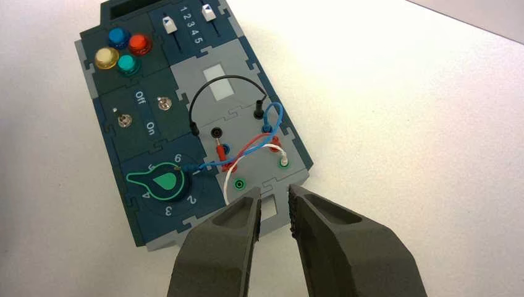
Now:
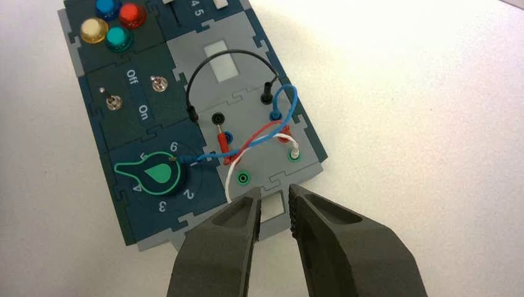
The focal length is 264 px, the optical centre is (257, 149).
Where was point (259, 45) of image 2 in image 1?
[252, 68]
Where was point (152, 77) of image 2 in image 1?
[159, 98]
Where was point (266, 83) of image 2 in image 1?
[258, 101]
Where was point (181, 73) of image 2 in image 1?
[183, 94]
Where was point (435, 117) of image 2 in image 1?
[412, 127]
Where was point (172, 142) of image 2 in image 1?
[176, 154]
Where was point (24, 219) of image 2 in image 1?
[40, 228]
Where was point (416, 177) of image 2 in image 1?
[397, 181]
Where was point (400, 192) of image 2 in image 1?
[383, 195]
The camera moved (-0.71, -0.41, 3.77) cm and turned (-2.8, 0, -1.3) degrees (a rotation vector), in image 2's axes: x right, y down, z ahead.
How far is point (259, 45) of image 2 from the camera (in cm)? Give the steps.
Same point in image 1: (252, 68)
Lens distortion: small
Without the rotation = (252, 68) rotated by (2.8, 0, 1.3) degrees = (254, 54)
Shift in y = 54 − 45 = 9 px, too small to triangulate
Depth by eye ≈ 29.8 cm
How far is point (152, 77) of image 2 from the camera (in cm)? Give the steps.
Same point in image 1: (159, 98)
Lens distortion: small
Without the rotation = (159, 98) rotated by (2.8, 0, 1.3) degrees = (159, 82)
Shift in x = 159 − 152 = 7 px, too small to triangulate
Depth by eye ≈ 28.6 cm
